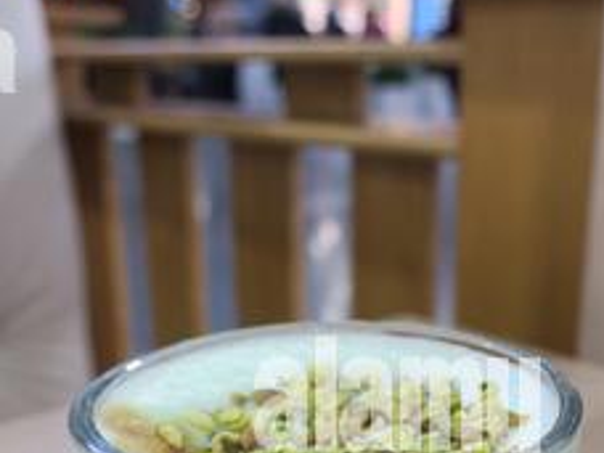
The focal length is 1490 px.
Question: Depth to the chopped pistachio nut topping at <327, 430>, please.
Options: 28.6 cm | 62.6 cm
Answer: 28.6 cm

